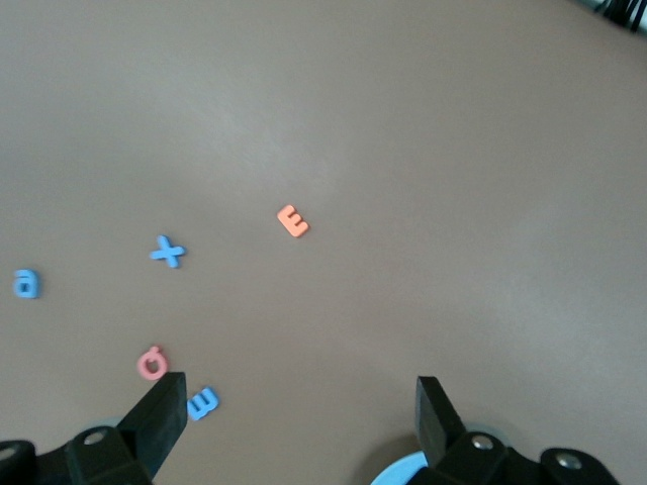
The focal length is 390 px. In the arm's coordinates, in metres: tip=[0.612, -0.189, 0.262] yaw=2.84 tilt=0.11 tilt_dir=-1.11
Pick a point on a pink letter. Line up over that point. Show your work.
Pink letter: pixel (153, 362)
Where the gripper would land: (337, 302)
Error right in the image ≈ -0.211 m
Error up in the image ≈ -0.069 m
Image right, in the arm's axes = (cos(yaw), sin(yaw)) = (cos(2.84), sin(2.84)) = (-0.955, 0.297)
Image up, in the arm's axes = (-sin(yaw), cos(yaw)) = (-0.297, -0.955)
Move = error right * image right + error up * image up = -0.211 * (-0.955, 0.297) + (-0.069) * (-0.297, -0.955) = (0.222, 0.003) m
New position = tip + move = (0.612, -0.189) + (0.222, 0.003) = (0.834, -0.186) m
Distance to move = sqrt(0.222^2 + 0.003^2) = 0.222 m
Lined up before moving (within 0.02 m)? 0.222 >= 0.02, so no
